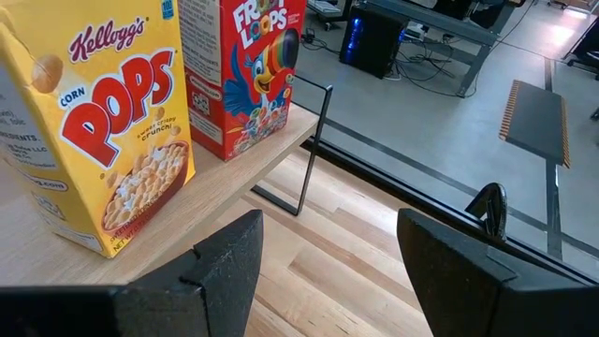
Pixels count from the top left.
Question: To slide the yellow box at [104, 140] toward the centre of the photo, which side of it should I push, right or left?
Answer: left

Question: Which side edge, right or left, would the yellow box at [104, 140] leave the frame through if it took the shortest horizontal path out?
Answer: left

